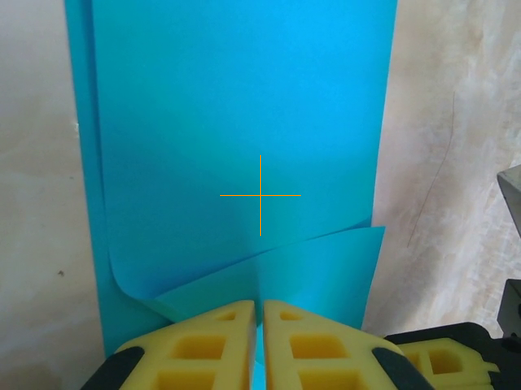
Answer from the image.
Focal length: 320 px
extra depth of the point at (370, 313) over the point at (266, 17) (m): 0.069
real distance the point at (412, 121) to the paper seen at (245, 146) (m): 0.083
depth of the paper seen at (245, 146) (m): 0.080
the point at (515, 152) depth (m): 0.230
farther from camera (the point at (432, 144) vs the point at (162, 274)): point at (432, 144)
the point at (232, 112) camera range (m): 0.076
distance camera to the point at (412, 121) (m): 0.128
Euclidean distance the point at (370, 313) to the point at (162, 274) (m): 0.107
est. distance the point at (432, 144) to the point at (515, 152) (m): 0.140
